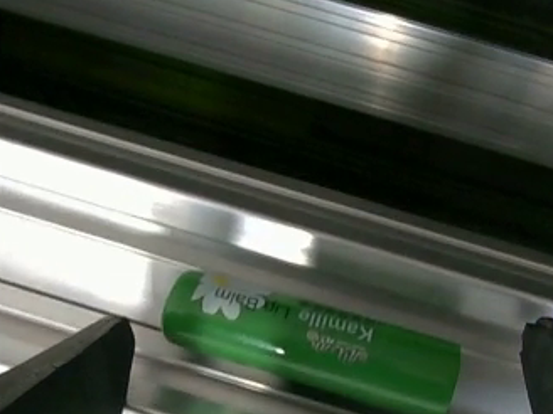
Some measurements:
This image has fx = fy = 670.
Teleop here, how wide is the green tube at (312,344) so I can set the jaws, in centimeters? 1.8 cm
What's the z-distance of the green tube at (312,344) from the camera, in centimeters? 14.7 cm
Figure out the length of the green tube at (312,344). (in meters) 0.068 m
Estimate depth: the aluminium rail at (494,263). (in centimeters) 16.0 cm
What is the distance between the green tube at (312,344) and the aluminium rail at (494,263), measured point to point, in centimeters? 4.9 cm
